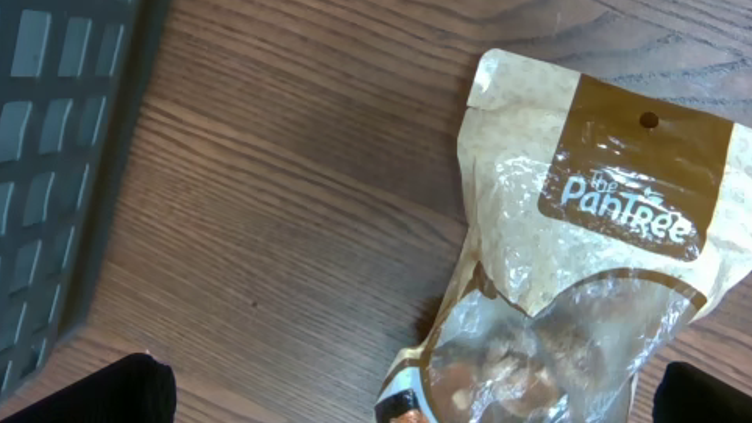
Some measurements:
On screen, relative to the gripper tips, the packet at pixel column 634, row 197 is higher.
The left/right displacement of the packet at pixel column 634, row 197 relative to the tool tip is 0.095 m to the right.
